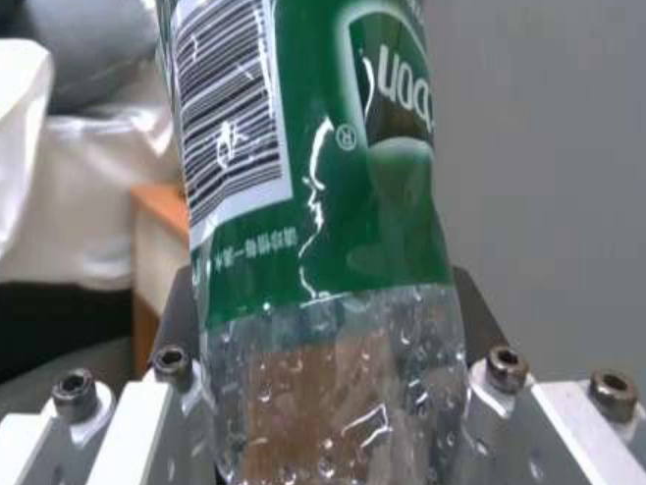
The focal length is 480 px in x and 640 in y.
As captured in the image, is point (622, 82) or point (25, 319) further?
point (25, 319)

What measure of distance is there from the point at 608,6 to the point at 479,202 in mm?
241

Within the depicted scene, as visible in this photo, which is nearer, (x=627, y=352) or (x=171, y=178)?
(x=627, y=352)

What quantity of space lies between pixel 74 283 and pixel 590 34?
0.86 metres

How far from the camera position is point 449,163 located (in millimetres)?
766

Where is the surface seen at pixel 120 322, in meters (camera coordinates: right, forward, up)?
(-0.425, 0.952, -0.125)

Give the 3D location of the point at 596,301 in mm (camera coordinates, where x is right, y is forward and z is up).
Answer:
(352, 653, -59)

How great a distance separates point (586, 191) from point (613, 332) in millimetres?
140

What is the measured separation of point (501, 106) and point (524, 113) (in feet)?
0.11

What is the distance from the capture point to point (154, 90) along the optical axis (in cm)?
91.0

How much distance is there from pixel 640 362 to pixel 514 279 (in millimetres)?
167

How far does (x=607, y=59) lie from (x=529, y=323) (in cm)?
28.0

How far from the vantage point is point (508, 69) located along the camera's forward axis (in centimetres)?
68.0

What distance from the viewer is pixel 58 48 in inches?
30.98

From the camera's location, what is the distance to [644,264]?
607 millimetres

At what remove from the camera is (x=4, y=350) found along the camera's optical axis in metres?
0.79

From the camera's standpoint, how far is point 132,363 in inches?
38.91

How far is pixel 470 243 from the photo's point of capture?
766 mm

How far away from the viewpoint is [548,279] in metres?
0.69

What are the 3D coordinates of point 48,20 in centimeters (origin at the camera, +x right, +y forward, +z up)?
(-46.9, 77.4, 28.6)
